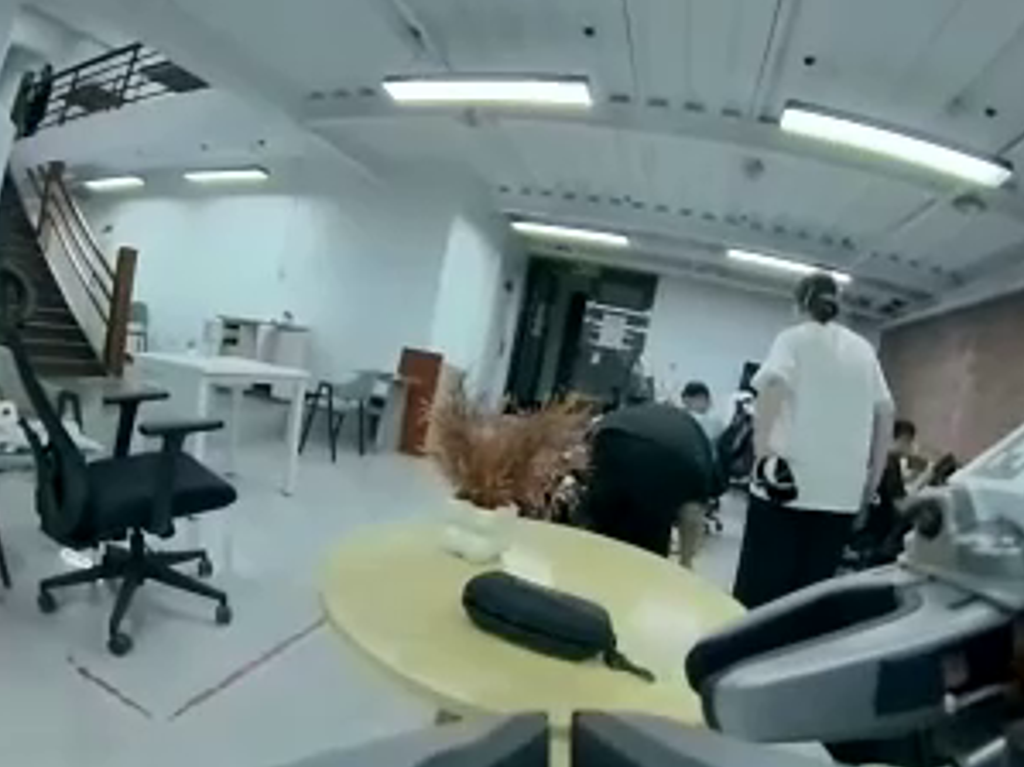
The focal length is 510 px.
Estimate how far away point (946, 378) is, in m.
4.162
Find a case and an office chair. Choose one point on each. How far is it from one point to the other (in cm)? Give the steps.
Case: pixel (532, 611), depth ≈ 50.4 cm
Office chair: pixel (131, 501), depth ≈ 121.9 cm
Offset across the image ≈ 119.5 cm
Depth offset = 121.9 - 50.4 = 71.5 cm
Total distance = √(offset across the image² + depth offset²) = √(119.5² + 71.5²) = 139.3 cm
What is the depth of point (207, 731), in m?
1.048
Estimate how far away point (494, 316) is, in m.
5.007
